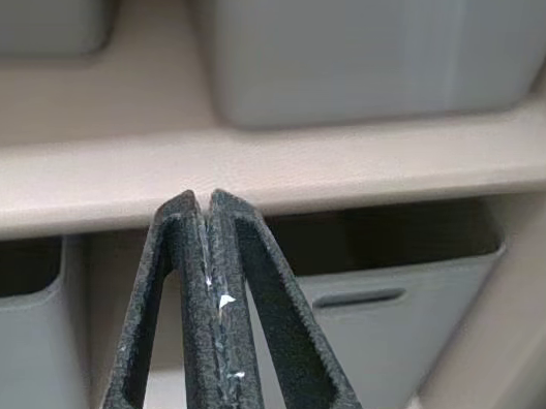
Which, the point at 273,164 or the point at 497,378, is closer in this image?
the point at 273,164

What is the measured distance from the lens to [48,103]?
0.494 metres

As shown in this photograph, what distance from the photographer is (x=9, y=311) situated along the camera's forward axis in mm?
509

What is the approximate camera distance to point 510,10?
0.446 metres

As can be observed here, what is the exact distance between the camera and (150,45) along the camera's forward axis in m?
0.555

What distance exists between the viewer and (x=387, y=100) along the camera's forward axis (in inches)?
19.07

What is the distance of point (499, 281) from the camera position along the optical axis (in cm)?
61.6

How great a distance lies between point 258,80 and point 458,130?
0.514 feet

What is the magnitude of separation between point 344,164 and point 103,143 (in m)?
0.172

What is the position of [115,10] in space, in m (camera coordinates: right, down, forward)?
(-0.136, -0.167, 0.559)

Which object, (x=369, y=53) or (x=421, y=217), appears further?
(x=421, y=217)

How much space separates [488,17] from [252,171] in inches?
6.92

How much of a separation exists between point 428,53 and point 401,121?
0.061 m

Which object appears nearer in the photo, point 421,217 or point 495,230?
point 495,230

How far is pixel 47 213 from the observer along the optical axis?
423mm

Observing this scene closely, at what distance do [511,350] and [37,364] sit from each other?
1.399 ft

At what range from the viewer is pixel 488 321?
2.118 feet

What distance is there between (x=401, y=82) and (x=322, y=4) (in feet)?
0.302

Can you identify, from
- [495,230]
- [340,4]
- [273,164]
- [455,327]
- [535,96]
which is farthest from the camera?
[455,327]

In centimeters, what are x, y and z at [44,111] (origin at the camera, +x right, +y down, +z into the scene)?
(-17.5, -7.2, 48.8)

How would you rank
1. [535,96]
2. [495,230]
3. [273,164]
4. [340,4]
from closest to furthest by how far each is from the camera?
[340,4] → [273,164] → [535,96] → [495,230]

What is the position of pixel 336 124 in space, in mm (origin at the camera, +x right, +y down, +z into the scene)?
(43, -57, 496)

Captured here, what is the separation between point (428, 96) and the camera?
0.490 m
